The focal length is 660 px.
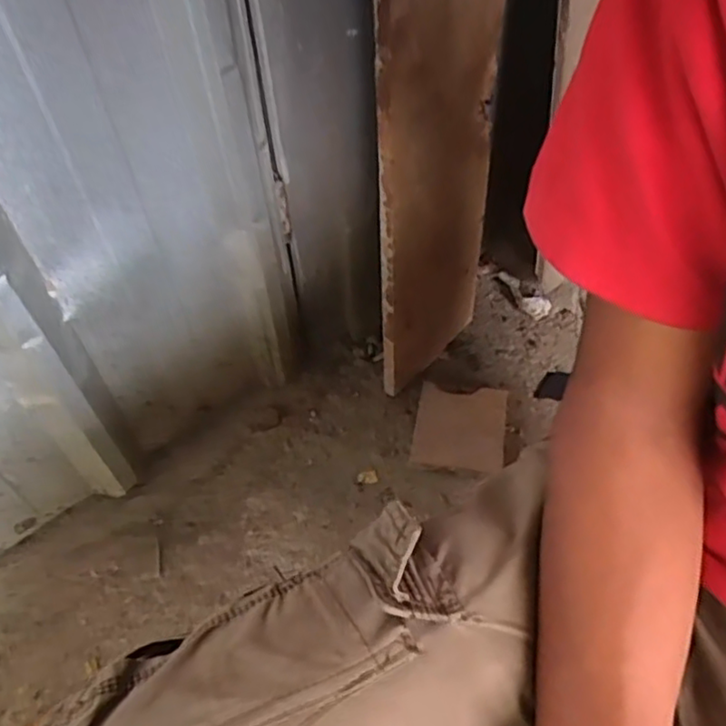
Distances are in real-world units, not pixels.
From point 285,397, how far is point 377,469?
159 mm

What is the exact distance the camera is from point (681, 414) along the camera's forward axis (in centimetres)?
32.7

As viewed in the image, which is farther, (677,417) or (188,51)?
(188,51)

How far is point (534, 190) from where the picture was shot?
12.89 inches

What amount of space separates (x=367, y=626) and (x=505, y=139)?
2.464ft

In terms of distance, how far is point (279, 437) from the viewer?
84.9 centimetres

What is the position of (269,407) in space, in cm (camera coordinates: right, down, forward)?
(-12.4, 5.9, 87.2)

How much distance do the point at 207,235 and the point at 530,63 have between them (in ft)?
1.535

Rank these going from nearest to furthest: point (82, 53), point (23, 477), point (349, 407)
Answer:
point (82, 53)
point (23, 477)
point (349, 407)

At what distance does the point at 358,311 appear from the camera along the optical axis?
0.900m

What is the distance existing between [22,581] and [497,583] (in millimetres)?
632

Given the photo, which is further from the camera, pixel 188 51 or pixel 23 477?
pixel 23 477

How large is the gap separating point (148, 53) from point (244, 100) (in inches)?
4.20

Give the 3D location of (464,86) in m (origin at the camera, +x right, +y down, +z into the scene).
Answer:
(0.096, -0.262, 0.633)

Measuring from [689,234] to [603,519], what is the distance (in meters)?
0.142

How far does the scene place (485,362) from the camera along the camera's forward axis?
0.902 m

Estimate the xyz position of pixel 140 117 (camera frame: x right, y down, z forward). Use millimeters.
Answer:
(-188, -207, 558)

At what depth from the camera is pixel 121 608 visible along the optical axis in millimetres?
719

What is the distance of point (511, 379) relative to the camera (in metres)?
0.882

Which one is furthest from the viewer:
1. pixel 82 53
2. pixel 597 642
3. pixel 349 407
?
pixel 349 407

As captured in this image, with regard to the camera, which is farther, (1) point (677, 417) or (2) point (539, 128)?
(2) point (539, 128)

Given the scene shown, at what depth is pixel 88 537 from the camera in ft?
2.552

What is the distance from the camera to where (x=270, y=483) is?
812mm
